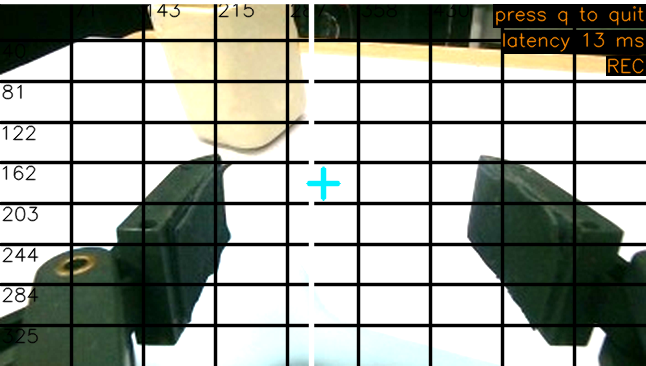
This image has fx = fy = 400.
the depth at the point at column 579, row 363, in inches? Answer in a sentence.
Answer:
From where the picture was taken, the point at column 579, row 363 is about 6.2 inches away.
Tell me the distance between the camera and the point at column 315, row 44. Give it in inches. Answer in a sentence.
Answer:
The distance between the lens and the point at column 315, row 44 is 20.5 inches.
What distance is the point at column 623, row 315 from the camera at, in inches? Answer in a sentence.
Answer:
The distance between the lens and the point at column 623, row 315 is 2.6 inches.
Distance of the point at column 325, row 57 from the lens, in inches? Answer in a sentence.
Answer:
From the lens, the point at column 325, row 57 is about 17.0 inches away.
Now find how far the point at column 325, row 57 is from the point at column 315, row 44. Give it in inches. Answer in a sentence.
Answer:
The point at column 315, row 44 and the point at column 325, row 57 are 4.0 inches apart.
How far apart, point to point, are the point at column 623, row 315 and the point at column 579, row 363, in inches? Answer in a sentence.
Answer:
A straight line from the point at column 623, row 315 to the point at column 579, row 363 would be 4.6 inches long.
